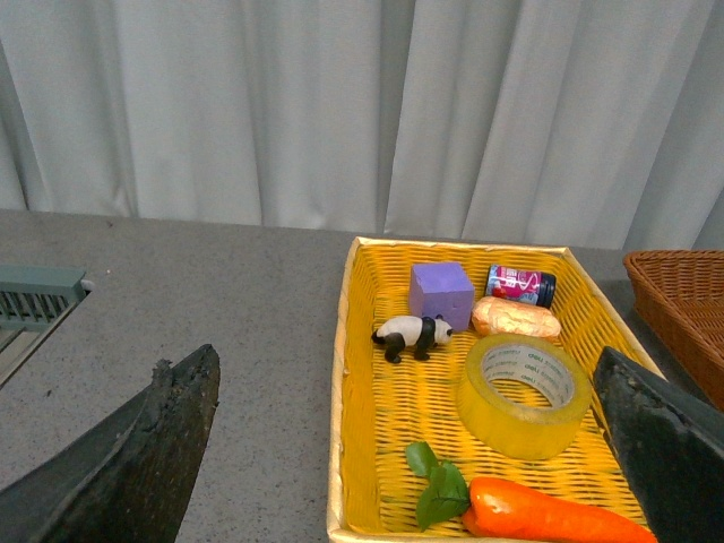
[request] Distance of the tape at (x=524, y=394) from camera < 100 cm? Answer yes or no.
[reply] yes
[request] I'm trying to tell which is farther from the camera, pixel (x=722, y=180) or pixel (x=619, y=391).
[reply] pixel (x=722, y=180)
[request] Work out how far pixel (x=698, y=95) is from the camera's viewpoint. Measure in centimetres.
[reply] 62 cm
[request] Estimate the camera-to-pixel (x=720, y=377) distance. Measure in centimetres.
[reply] 43 cm
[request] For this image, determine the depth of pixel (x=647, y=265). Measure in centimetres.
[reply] 59 cm
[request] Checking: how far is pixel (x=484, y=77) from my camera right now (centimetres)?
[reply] 60 cm
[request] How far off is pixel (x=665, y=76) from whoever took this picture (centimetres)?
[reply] 60 cm
